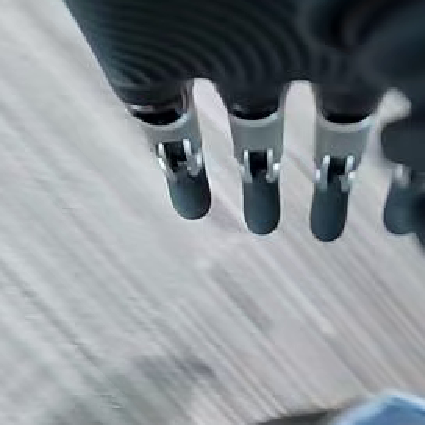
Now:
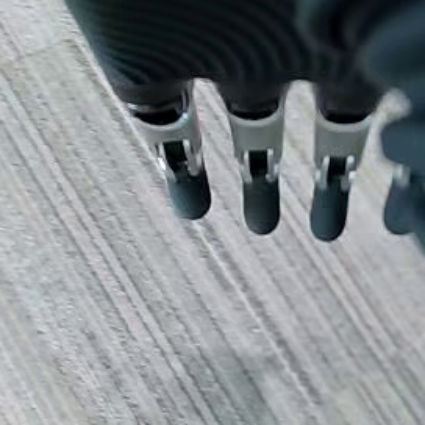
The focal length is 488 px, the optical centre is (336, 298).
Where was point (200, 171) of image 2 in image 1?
on the gripper
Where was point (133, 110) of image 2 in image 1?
on the gripper
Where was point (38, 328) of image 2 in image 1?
out of view
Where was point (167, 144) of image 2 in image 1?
on the gripper
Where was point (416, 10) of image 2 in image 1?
on the gripper
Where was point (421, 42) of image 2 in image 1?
on the gripper
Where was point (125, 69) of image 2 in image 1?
on the gripper
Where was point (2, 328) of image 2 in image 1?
out of view
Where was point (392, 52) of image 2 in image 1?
on the gripper
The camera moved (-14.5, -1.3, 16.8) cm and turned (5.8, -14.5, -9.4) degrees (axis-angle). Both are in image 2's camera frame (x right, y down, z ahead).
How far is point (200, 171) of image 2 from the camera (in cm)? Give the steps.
Match in image 1: it moves with the camera, so can't triangulate
Estimated depth ≈ 17.3 cm
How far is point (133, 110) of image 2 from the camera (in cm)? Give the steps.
Match in image 1: it moves with the camera, so can't triangulate
Estimated depth ≈ 11.9 cm
